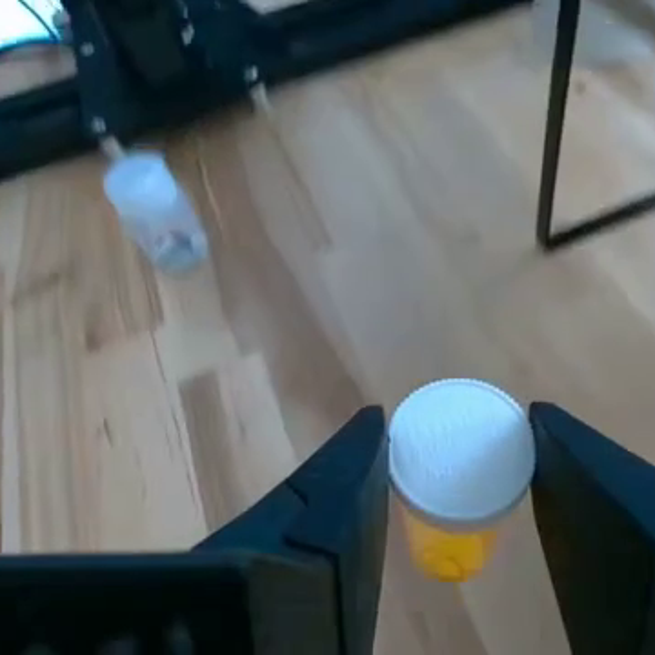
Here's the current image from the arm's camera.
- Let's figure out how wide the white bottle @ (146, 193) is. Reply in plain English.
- In reality, the white bottle @ (146, 193) is 3.5 cm wide.
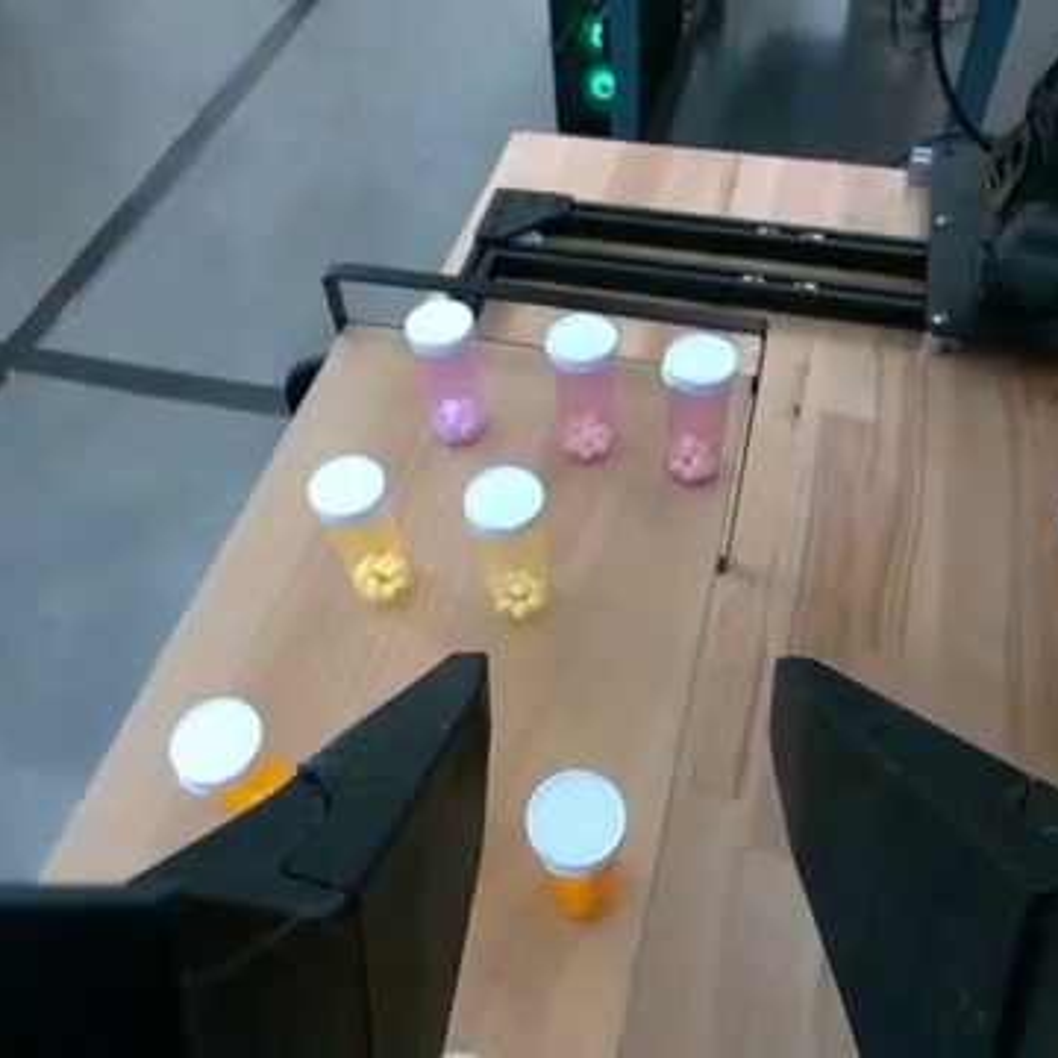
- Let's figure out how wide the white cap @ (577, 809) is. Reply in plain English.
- In reality, the white cap @ (577, 809) is 2.6 cm wide.
